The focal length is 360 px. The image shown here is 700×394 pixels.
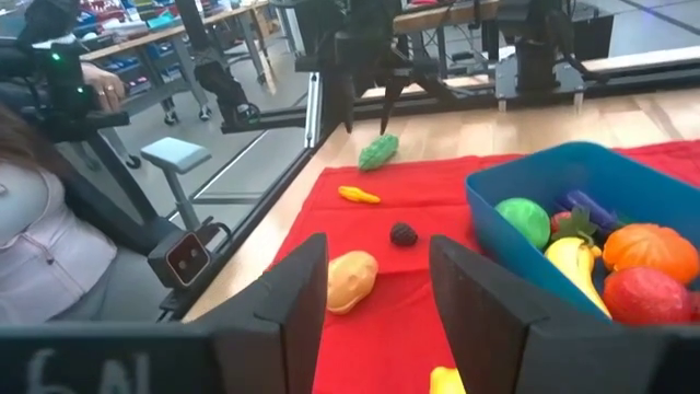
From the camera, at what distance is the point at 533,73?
1.827ft

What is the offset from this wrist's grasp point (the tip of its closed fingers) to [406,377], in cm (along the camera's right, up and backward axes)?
(3.0, -10.7, -13.4)

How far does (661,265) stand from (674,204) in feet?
0.180

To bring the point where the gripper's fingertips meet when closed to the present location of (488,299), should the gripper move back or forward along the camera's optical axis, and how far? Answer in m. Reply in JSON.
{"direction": "back", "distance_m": 0.038}

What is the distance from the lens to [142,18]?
3666 millimetres

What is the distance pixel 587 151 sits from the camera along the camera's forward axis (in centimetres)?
32.1

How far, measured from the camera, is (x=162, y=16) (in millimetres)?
3675

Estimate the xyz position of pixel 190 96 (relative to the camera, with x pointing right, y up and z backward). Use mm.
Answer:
(-1991, 1245, -4441)

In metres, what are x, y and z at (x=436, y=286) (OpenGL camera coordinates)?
(0.025, -0.025, -0.098)

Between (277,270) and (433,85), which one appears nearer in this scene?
(277,270)

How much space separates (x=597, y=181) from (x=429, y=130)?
29.3cm

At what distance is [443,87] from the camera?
0.615 m

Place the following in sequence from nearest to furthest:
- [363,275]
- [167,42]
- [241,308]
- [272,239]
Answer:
[241,308]
[363,275]
[272,239]
[167,42]

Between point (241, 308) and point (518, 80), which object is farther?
point (518, 80)

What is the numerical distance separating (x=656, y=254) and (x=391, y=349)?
197mm

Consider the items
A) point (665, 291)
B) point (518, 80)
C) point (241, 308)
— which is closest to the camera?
point (241, 308)

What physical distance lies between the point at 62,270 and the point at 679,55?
114.4cm

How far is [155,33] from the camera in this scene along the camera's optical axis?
3.534m

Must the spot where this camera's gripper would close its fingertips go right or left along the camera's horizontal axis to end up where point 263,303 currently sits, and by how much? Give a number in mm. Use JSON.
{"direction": "left", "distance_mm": 26}

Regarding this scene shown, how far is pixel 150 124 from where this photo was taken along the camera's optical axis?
166.20 inches

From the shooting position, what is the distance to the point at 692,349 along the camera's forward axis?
0.034 m

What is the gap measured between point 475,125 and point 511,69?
0.623 ft

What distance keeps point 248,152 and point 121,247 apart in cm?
234.2

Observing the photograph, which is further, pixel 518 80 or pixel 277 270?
pixel 518 80

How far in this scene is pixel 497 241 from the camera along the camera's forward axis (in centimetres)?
29.0

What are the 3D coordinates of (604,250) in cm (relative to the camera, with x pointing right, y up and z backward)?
(20.2, -4.3, -27.6)

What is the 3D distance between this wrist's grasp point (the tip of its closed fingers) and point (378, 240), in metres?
0.269
